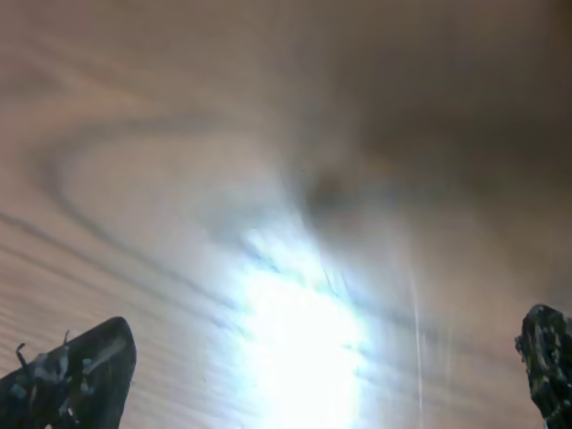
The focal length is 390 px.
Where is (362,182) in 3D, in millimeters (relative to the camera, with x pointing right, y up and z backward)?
(31, 13, -152)

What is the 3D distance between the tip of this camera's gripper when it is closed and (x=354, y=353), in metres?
0.077

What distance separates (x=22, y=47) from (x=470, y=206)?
20.9 cm

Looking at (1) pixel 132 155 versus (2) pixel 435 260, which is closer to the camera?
(2) pixel 435 260

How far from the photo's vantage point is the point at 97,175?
0.185m

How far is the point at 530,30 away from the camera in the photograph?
0.419 ft

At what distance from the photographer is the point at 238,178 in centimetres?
16.6

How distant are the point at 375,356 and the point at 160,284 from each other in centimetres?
10.3

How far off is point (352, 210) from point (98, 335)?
100 mm

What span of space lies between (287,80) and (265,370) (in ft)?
0.415

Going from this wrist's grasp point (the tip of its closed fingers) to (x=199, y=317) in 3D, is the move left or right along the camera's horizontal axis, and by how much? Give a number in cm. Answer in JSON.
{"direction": "left", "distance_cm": 4.7}

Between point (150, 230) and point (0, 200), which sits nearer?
point (150, 230)

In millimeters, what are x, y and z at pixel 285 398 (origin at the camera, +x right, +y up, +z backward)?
(0, -84, -176)

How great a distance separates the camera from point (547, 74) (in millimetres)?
128

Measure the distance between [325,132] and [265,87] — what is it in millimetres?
31

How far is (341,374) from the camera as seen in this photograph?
16.7 cm

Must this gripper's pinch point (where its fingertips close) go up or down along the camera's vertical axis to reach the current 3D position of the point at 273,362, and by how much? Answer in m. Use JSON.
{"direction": "down", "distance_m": 0.032}

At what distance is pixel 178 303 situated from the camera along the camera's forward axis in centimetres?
18.4

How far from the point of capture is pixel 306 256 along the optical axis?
0.163m

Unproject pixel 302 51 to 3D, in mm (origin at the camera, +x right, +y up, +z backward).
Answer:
(6, 64, -151)

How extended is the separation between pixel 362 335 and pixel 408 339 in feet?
0.061

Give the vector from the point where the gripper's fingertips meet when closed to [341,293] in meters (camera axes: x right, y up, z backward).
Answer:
(0.016, 0.001, -0.067)

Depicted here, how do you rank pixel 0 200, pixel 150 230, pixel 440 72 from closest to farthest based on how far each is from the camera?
pixel 440 72
pixel 150 230
pixel 0 200

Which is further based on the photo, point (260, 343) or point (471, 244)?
point (260, 343)

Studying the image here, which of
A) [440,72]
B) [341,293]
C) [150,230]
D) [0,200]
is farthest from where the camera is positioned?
[0,200]

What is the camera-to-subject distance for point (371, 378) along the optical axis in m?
0.163

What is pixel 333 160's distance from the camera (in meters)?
0.154
